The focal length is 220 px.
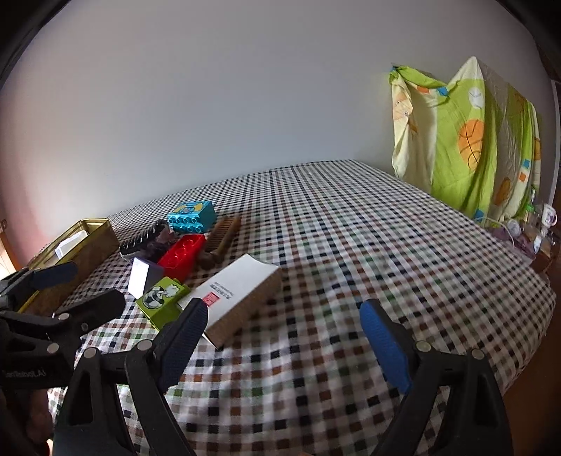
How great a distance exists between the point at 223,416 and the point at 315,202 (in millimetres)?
291

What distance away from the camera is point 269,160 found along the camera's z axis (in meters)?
0.52

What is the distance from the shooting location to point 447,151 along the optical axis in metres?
0.45

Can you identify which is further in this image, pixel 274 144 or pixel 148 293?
pixel 274 144

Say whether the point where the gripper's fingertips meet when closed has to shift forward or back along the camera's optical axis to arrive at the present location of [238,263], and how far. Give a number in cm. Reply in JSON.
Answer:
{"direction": "forward", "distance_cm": 4.4}

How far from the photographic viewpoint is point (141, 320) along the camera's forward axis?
0.514 ft

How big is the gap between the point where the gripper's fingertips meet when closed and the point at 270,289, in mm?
34

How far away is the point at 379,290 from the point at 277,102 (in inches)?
18.76

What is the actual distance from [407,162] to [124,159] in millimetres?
740

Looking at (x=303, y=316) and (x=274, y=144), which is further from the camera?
(x=274, y=144)

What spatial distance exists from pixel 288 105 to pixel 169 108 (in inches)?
11.46

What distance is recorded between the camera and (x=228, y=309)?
0.13 meters

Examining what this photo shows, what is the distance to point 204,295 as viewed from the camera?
14.5 cm

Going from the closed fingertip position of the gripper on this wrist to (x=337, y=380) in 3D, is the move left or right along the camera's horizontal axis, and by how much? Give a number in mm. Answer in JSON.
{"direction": "right", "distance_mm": 31}

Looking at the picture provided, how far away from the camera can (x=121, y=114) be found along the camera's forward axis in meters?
0.37

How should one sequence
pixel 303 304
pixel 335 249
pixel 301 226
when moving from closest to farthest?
pixel 303 304
pixel 335 249
pixel 301 226

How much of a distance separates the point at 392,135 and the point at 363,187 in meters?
0.32

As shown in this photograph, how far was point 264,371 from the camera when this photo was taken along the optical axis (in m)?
0.12

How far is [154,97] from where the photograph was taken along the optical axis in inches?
14.61

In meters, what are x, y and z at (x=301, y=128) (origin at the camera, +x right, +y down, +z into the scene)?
(0.047, -0.280, 0.487)

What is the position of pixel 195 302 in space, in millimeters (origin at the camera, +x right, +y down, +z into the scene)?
(-47, 33, 107)

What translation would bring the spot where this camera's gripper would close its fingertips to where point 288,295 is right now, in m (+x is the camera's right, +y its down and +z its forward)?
(0.004, 0.006, 0.040)

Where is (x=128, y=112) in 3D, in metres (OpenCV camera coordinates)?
(-0.392, -0.329, 0.370)

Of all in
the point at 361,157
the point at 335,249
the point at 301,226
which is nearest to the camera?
the point at 335,249

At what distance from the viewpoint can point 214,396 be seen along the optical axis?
10.1 cm

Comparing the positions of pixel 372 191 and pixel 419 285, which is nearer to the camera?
pixel 419 285

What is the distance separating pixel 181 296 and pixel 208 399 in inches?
3.01
